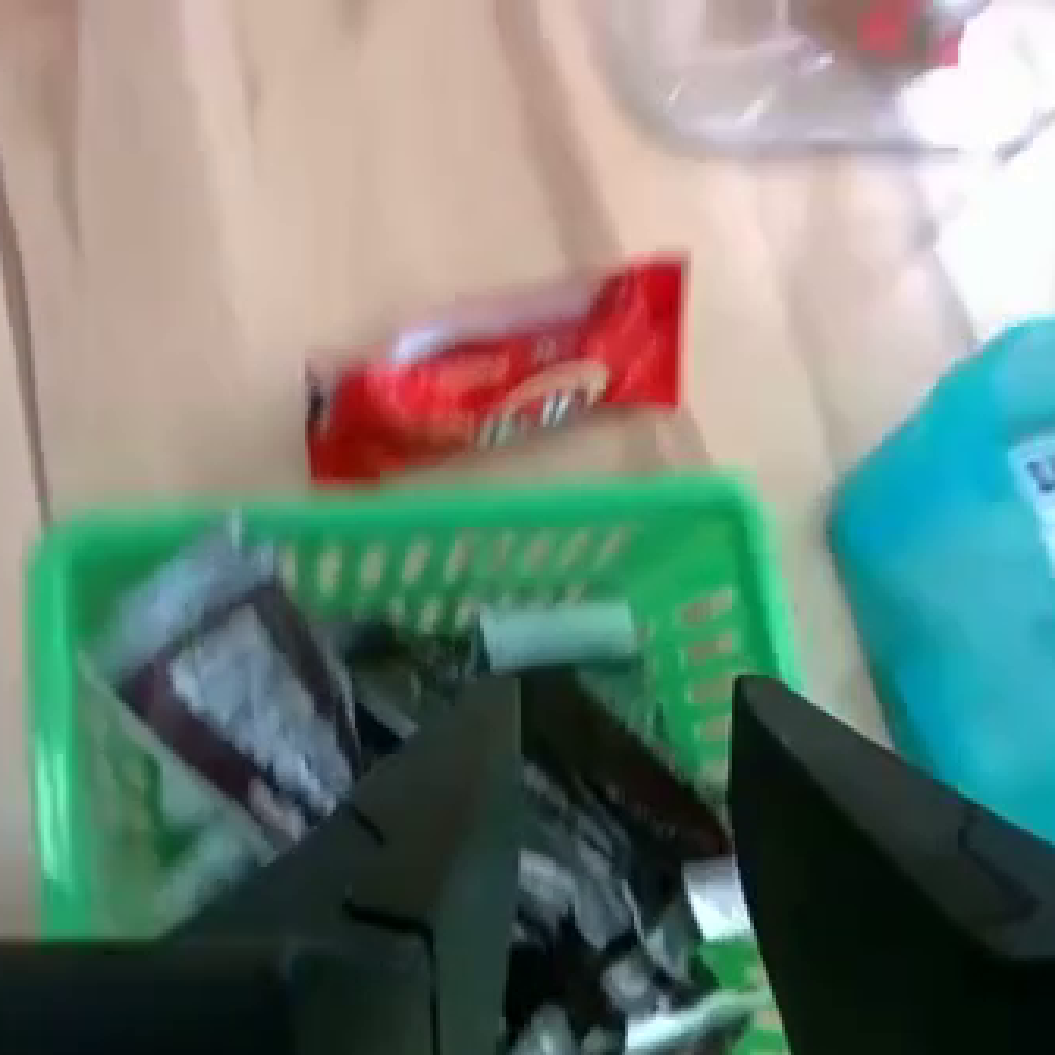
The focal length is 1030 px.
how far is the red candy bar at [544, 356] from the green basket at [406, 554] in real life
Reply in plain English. The 3D distance between the green basket at [406, 554] and the red candy bar at [544, 356] comes to 2.6 in.
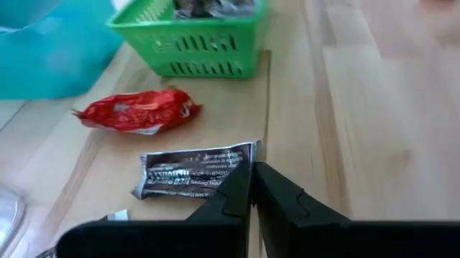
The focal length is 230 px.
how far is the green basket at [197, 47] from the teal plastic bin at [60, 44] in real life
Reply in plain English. The 3D distance between the teal plastic bin at [60, 44] and the green basket at [197, 47] comes to 4.5 in.
